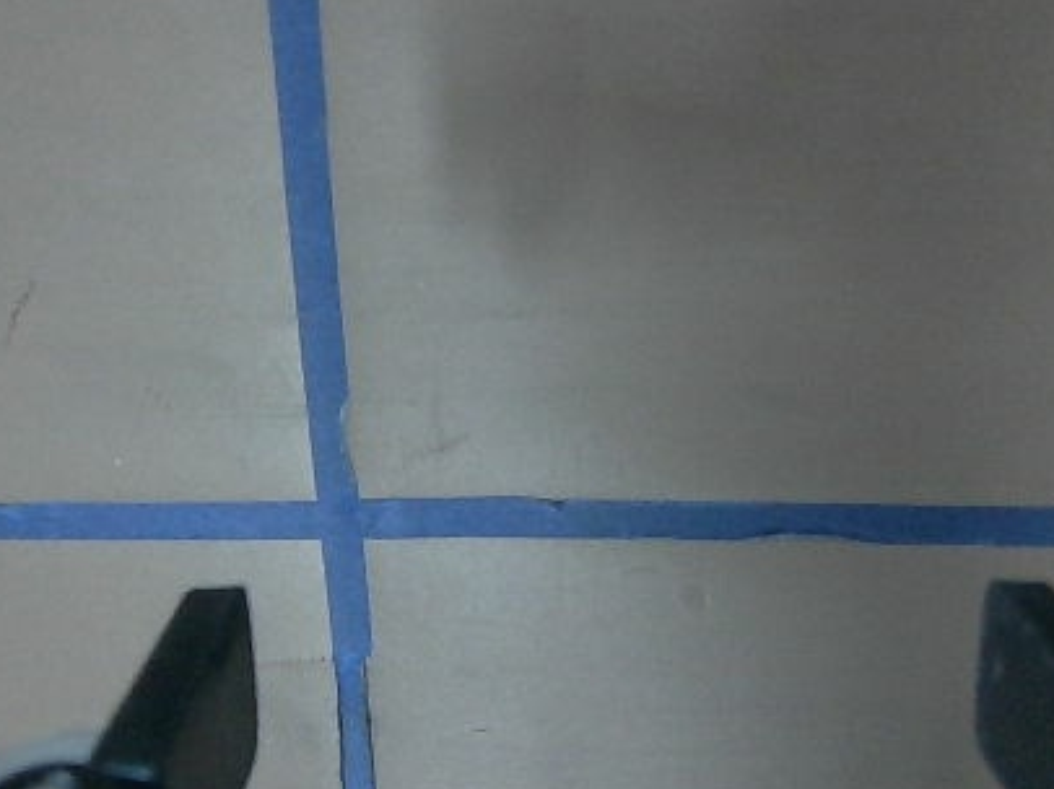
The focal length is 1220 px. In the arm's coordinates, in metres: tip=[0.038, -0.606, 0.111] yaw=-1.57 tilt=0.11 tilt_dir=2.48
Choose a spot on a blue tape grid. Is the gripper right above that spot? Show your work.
Blue tape grid: pixel (341, 520)
Where the gripper would land: (625, 349)
Gap right in the picture ≈ -0.066 m
Gap up in the picture ≈ -0.042 m
Picture right, in the arm's axes = (cos(yaw), sin(yaw)) = (cos(-1.57), sin(-1.57)) = (0.001, -1.000)
Picture up, in the arm's axes = (-sin(yaw), cos(yaw)) = (1.000, 0.001)
Move = gap right × picture right + gap up × picture up = -0.066 × (0.001, -1.000) + (-0.042) × (1.000, 0.001) = (-0.042, 0.066) m
New position = tip + move = (0.038, -0.606) + (-0.042, 0.066) = (-0.004, -0.540) m
Distance to move = √((-0.042)² + 0.066²) = 0.078 m
Lined up (within 0.02 m)? 0.078 ≥ 0.02, so no
